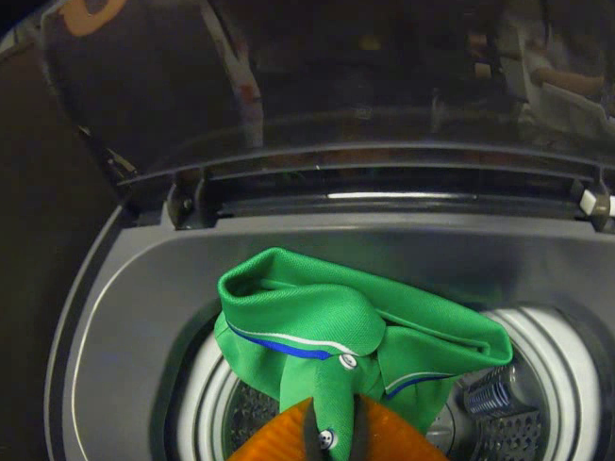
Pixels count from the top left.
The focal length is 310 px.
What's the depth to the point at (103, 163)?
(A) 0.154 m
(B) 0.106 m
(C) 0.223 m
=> (C) 0.223 m
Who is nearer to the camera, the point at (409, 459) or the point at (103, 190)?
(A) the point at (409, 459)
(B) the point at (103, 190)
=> (A) the point at (409, 459)
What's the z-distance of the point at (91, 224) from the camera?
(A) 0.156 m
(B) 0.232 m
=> (B) 0.232 m
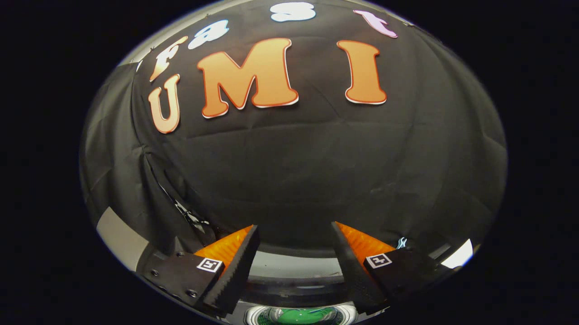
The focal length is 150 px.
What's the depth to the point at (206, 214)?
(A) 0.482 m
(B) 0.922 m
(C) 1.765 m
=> (B) 0.922 m
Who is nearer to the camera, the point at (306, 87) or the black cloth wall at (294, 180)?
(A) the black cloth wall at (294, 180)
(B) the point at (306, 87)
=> (B) the point at (306, 87)
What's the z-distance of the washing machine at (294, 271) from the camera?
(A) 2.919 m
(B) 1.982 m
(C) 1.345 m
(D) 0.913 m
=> (D) 0.913 m
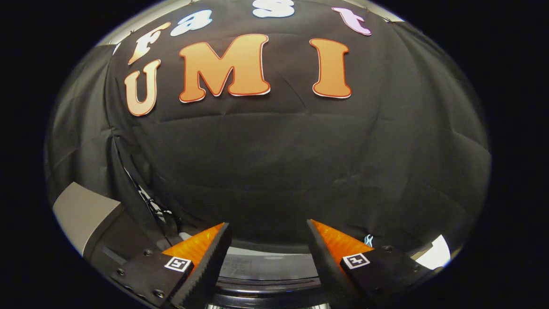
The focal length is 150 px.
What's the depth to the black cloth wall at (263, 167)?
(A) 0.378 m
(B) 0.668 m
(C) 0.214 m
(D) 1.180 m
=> (B) 0.668 m
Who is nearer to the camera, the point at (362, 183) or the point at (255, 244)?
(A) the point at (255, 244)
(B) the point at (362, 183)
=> (B) the point at (362, 183)
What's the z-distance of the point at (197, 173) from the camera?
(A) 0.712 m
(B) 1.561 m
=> (A) 0.712 m
